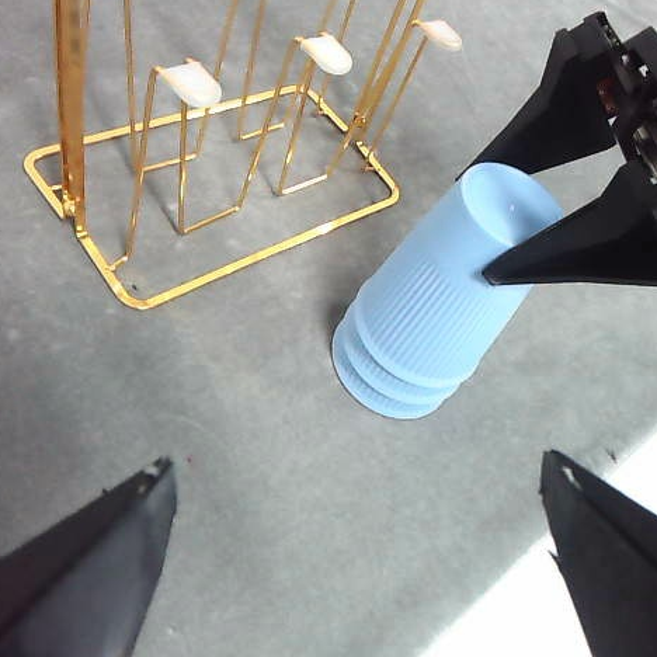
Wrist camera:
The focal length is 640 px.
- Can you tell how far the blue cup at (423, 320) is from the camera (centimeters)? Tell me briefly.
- The camera is separated from the blue cup at (423, 320) by 32.7 centimeters.
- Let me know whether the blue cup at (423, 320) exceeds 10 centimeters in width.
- Nope.
